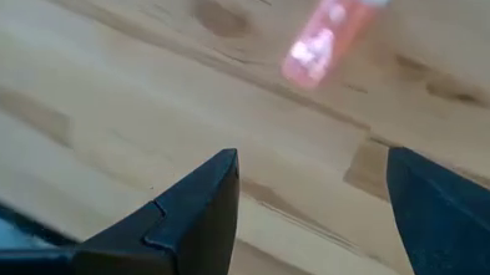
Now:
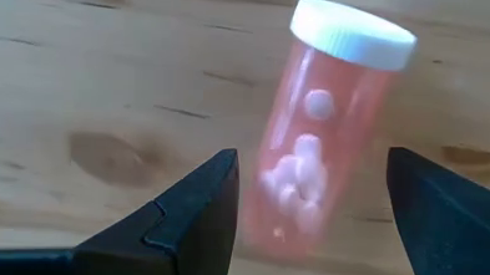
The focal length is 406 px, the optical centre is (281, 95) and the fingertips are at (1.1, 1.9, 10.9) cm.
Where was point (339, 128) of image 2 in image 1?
[344, 28]
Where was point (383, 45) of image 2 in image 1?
out of view
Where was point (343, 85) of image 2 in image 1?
[350, 7]
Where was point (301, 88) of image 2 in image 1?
[328, 3]
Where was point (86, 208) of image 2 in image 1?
[192, 43]
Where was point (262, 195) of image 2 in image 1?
[295, 55]
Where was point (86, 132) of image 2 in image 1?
out of view
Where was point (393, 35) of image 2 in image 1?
out of view
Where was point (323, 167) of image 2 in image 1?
[331, 48]
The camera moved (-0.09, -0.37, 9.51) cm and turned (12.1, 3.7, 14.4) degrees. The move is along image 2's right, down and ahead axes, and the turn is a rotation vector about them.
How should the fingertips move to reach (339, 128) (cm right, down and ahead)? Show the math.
Same point in image 1: (344, 28)
Lens distortion: small
Corrected for the turn = (344, 28) rotated by (-12.1, -3.7, -14.4) degrees = (309, 104)
Shift in x = 309 - 339 = -30 px
Pixels from centre = 309 - 281 = 28 px
Depth = (focal length * move right - pixels from centre * move ahead) / shift = (406 * (-0.09) - 28 * 9.51) / (-30) = (-36.54 - 266.28) / (-30) = -302.82 / (-30) = 10.1 cm
Right of the camera = (x - centre x) * depth / focal length = (339 - 281) * 10.1 / 406 = 1.4 cm
Down from the camera = (y - centre y) * depth / focal length = (128 - 95) * 10.1 / 406 = 0.8 cm
Offset = (right, down, depth) - fingertips = (1.4, 0.8, 10.1) - (1.1, 1.9, 10.9) = (0.3, -1.1, -0.8) cm
Would the fingertips close on that exact spot? maybe
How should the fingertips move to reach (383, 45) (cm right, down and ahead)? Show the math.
Same point in image 1: out of view, so can't triangulate
Depth: about 9.6 cm
Right of the camera = (x - centre x) * depth / focal length = (383 - 281) * 9.6 / 406 = 2.4 cm
Down from the camera = (y - centre y) * depth / focal length = (45 - 95) * 9.6 / 406 = -1.2 cm
Offset = (right, down, depth) - fingertips = (2.4, -1.2, 9.6) - (1.1, 1.9, 10.9) = (1.3, -3.1, -1.3) cm
Would the fingertips close on that exact spot? no
